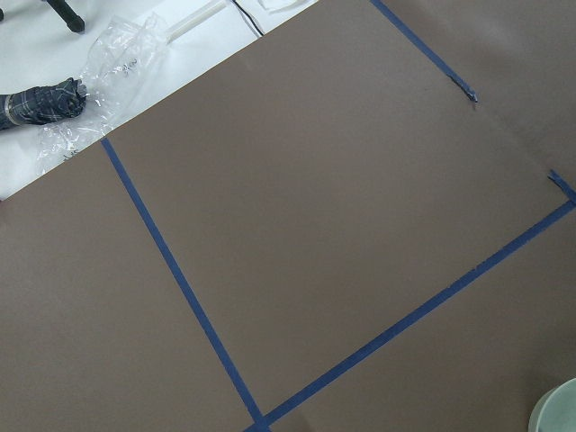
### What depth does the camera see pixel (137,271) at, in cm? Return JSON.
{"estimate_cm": 48.3}

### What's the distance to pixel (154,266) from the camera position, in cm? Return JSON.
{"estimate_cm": 48.2}

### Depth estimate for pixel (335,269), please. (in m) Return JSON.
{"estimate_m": 0.453}

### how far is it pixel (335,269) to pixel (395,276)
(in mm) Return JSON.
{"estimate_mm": 64}

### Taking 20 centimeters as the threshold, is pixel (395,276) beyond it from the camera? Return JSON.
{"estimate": true}

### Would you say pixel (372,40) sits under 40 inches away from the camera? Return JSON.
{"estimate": true}

